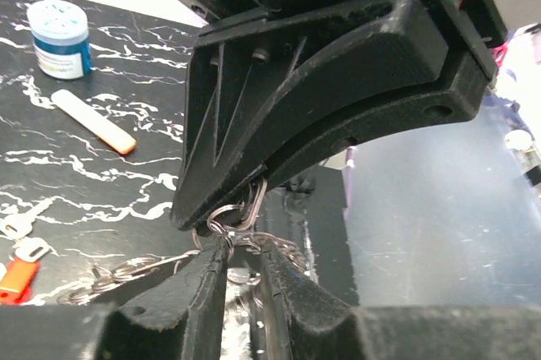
**Question:** Which of left or right would make the claim 'the white tube isn't on the gripper's ___' the truth, judging by the camera view?
**Answer:** right

**Question:** If the white tube were pushed farther away from the gripper in the camera view, which side of the gripper would it end up on, right or left?
**Answer:** left

**Question:** Suppose the gripper picks items starting from the bottom of the frame and working up. Which of the red-headed key at pixel (16, 279) or the white tube does it pick first?
**Answer:** the red-headed key

**Question:** Calling sorted(objects, key=lambda o: o.y) on pixel coordinates with y pointing down, which is last, the white tube or the red-headed key at pixel (16, 279)?
**Answer:** the red-headed key

